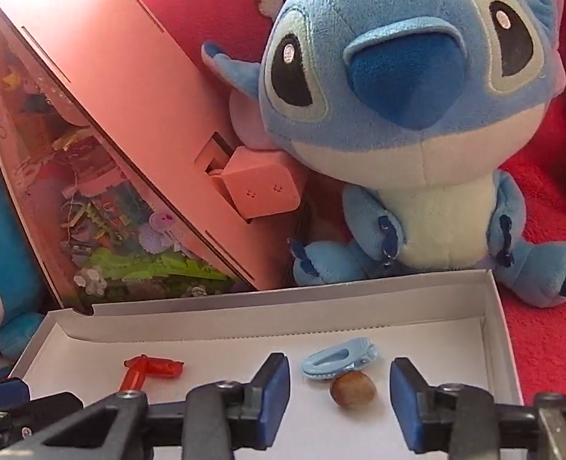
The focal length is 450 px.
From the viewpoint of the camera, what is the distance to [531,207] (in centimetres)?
26.3

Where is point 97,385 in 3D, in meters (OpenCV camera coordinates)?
(-0.125, 0.099, 0.267)

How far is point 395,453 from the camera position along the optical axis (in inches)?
6.94

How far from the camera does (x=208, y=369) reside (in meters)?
0.250

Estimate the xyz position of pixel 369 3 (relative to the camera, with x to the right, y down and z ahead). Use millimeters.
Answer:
(32, -90, 160)

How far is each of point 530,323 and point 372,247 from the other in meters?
0.094

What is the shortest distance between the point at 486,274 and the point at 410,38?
11.6 centimetres

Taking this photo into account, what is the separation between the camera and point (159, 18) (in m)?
0.272

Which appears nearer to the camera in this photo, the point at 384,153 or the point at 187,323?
the point at 384,153

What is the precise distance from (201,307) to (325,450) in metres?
0.110

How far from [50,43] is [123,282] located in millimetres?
158

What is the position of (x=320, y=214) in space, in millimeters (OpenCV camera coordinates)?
(21, -9, 257)

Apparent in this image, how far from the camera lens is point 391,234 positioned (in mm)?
214

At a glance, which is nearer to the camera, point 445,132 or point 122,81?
point 445,132

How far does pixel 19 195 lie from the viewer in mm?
252

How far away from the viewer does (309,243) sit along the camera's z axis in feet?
0.858

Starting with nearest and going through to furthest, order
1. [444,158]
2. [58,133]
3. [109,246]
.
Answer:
[444,158], [58,133], [109,246]

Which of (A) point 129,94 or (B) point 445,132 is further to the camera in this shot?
(A) point 129,94

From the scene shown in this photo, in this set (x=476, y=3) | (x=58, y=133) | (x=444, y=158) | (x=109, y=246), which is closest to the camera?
(x=476, y=3)

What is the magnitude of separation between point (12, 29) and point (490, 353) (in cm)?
28.0

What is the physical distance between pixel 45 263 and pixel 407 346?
0.246 meters

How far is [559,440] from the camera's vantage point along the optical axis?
0.061 metres

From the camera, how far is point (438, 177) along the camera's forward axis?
196 millimetres
